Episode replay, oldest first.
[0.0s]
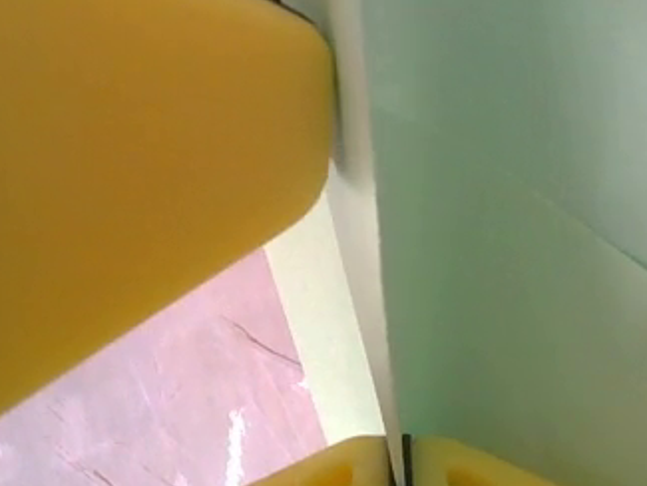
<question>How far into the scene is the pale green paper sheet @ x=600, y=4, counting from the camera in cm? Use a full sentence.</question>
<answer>The camera sees the pale green paper sheet @ x=600, y=4 at a depth of 7.0 centimetres.</answer>
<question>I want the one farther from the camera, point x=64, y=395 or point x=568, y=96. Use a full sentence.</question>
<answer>Of point x=64, y=395 and point x=568, y=96, the camera is farther from point x=64, y=395.</answer>
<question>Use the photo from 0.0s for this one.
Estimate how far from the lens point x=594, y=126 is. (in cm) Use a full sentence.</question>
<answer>Seen from the camera, point x=594, y=126 lies at a depth of 7.3 centimetres.</answer>
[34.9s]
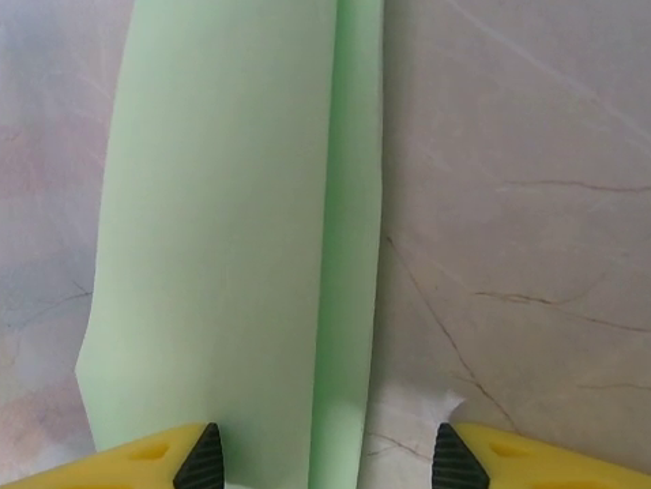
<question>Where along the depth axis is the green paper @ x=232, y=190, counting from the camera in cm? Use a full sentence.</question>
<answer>The distance from the camera to the green paper @ x=232, y=190 is 9.9 centimetres.</answer>
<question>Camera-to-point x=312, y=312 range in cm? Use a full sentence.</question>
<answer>Point x=312, y=312 appears at a camera distance of 9.6 centimetres.</answer>
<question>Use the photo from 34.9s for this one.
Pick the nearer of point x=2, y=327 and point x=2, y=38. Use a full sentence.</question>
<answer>Comparing point x=2, y=327 with point x=2, y=38, the nearer to the camera is point x=2, y=38.</answer>
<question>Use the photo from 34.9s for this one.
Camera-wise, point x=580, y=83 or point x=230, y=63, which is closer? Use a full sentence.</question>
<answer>Between point x=580, y=83 and point x=230, y=63, the one more in the foreground is point x=580, y=83.</answer>
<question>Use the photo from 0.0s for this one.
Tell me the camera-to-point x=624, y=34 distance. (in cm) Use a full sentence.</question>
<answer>Point x=624, y=34 appears at a camera distance of 6.9 centimetres.</answer>
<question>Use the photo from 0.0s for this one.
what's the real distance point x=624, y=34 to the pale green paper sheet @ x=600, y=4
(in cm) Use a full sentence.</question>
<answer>As the crow flies, point x=624, y=34 to the pale green paper sheet @ x=600, y=4 is 0.4 centimetres.</answer>
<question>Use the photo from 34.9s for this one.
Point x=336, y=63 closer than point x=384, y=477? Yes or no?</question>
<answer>Yes</answer>
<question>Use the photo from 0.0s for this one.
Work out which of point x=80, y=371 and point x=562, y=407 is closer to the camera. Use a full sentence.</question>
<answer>Between point x=562, y=407 and point x=80, y=371, the nearer to the camera turns out to be point x=562, y=407.</answer>
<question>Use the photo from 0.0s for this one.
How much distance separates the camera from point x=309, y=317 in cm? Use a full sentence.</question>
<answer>Looking through the camera, point x=309, y=317 is about 11.3 centimetres away.</answer>
